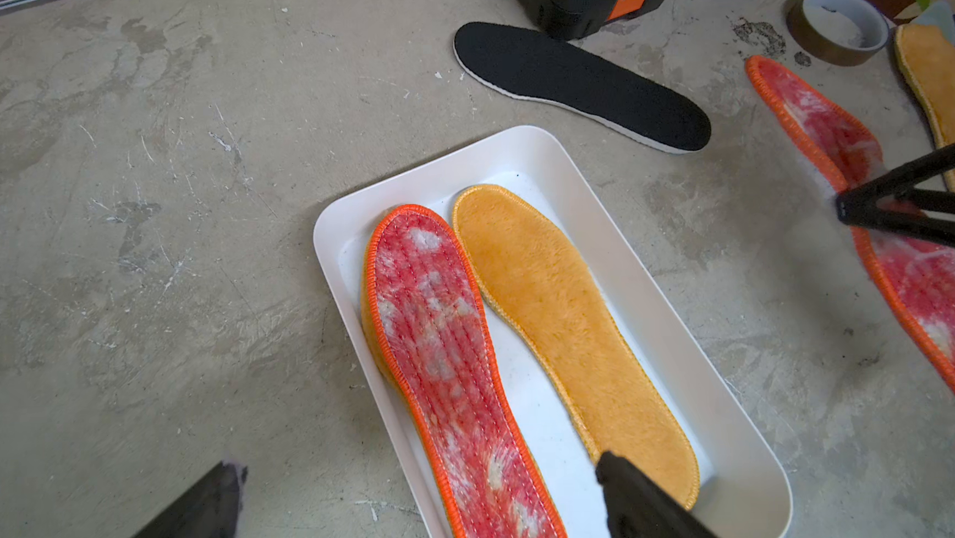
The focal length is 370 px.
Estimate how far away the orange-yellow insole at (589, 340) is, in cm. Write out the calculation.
Physical size ≈ 5.9 cm
Opposite edges: (544, 371), (615, 323)
Apparent size = √((615 − 544)² + (371 − 323)²) = 86 px
Depth = focal length × physical size ÷ apparent size = 370 × 5.9 ÷ 86 = 25.4 cm
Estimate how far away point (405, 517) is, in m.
0.219
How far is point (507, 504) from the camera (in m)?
0.206
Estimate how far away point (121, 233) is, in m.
0.271
